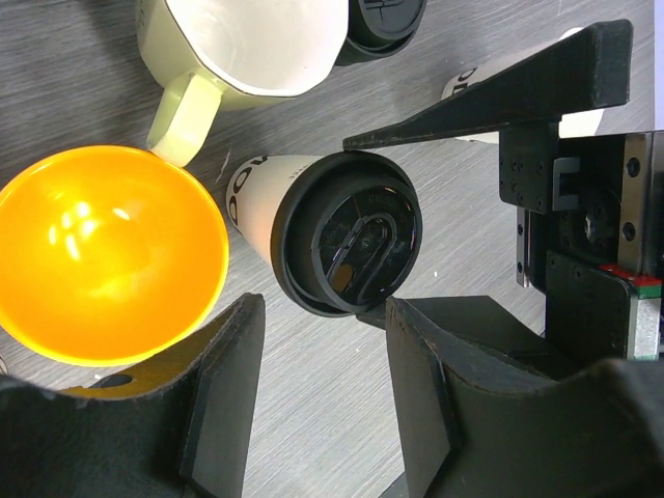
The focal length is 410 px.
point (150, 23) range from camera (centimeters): 17.4
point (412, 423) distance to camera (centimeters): 10.2
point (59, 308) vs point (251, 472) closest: point (59, 308)
